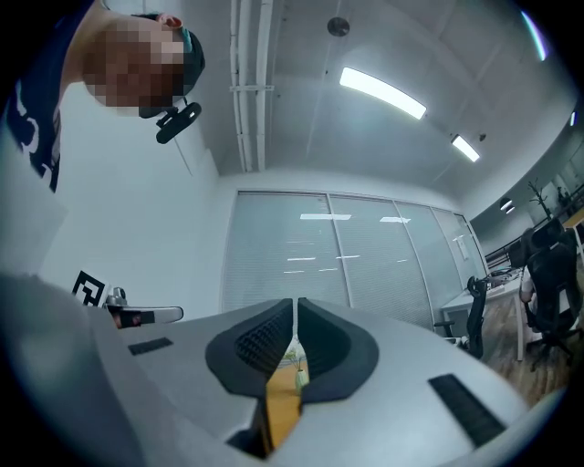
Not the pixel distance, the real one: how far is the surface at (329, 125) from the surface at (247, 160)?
around 4.8 ft

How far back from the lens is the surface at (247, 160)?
around 4.9 ft

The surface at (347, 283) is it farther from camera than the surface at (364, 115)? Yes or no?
no

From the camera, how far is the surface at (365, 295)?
around 3.7 ft

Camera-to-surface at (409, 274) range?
around 4.2 ft

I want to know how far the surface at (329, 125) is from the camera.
around 6.1 ft

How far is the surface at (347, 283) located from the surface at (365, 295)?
around 0.7 ft

